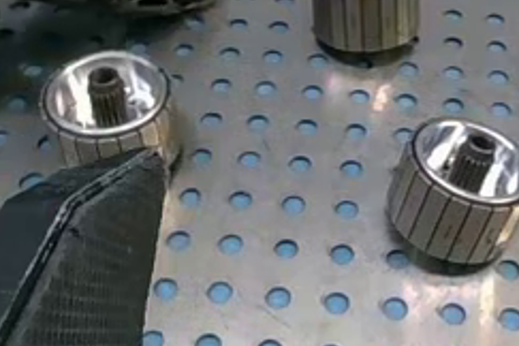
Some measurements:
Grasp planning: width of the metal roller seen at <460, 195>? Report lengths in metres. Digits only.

0.034

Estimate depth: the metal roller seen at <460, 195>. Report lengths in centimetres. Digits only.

20.8

